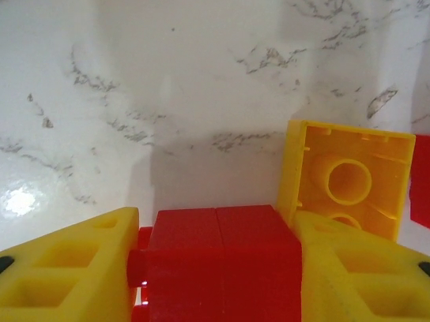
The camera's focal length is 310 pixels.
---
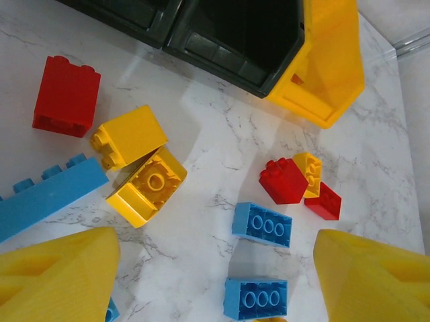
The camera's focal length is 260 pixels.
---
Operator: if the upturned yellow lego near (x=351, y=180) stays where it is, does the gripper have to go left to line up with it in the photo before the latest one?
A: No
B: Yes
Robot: A
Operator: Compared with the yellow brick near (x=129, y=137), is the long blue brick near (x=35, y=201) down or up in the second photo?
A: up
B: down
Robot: B
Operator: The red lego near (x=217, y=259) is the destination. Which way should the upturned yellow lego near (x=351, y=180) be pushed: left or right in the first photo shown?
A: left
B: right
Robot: A
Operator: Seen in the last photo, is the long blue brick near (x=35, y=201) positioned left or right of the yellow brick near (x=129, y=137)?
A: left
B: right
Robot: A
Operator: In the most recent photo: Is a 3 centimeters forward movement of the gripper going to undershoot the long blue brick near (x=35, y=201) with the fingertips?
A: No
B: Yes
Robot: B
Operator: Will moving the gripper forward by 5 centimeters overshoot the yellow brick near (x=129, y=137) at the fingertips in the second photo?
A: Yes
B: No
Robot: B
